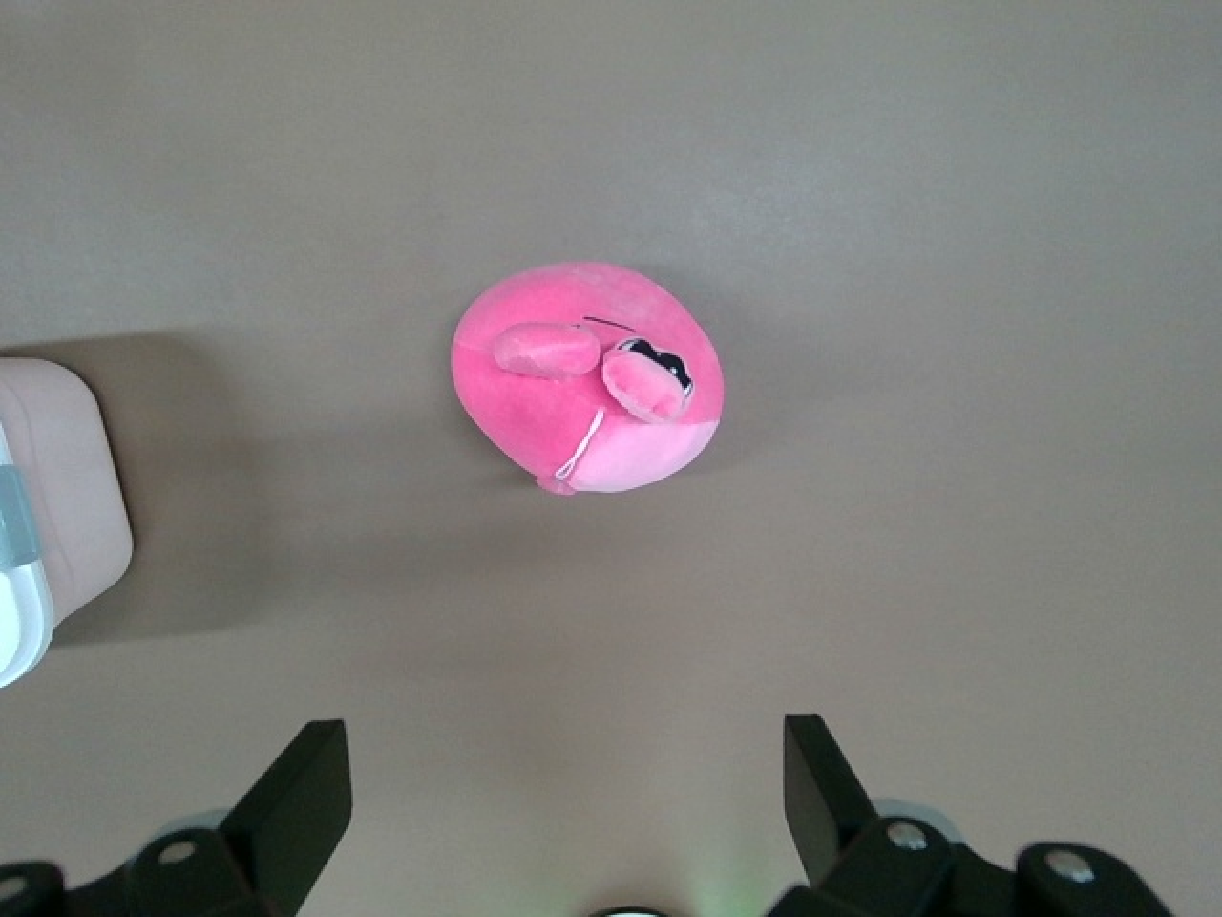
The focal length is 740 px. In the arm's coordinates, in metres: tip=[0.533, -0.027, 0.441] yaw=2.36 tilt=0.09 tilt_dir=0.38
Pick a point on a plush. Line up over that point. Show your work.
Plush: pixel (587, 373)
Where the gripper would land: (610, 459)
Gap right in the image ~ -0.013 m
Gap up in the image ~ 0.055 m
Image right, in the arm's axes = (cos(yaw), sin(yaw)) = (cos(2.36), sin(2.36)) = (-0.710, 0.704)
Image up, in the arm's axes = (-sin(yaw), cos(yaw)) = (-0.704, -0.710)
Move = gap right * image right + gap up * image up = -0.013 * (-0.710, 0.704) + 0.055 * (-0.704, -0.710) = (-0.029, -0.048) m
New position = tip + move = (0.533, -0.027) + (-0.029, -0.048) = (0.504, -0.075) m
Length of the move = sqrt((-0.029)**2 + (-0.048)**2) = 0.056 m
Lined up before the move (within 0.02 m)? 0.056 >= 0.02, so no
